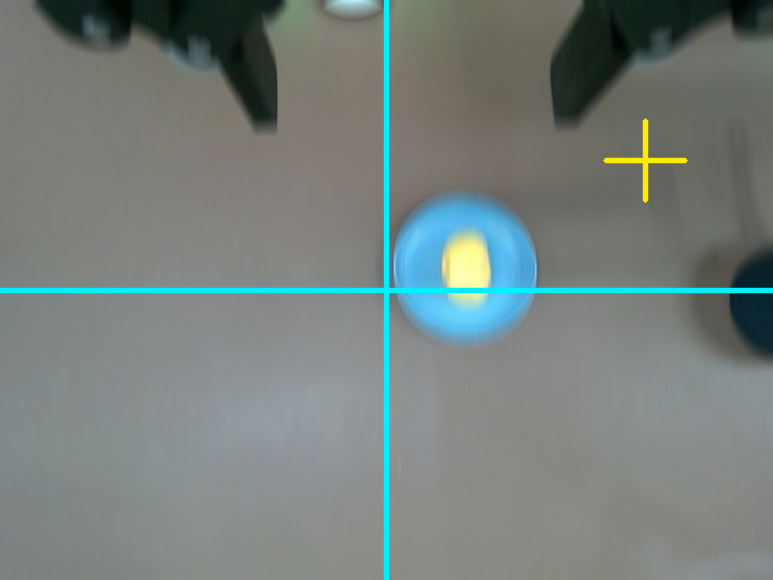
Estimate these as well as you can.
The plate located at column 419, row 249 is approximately 19.8cm in width.
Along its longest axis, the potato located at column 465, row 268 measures 8.9cm.
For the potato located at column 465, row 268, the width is 6.2cm.
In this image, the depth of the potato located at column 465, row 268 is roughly 60.5cm.
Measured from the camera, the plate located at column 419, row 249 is 65.4cm away.
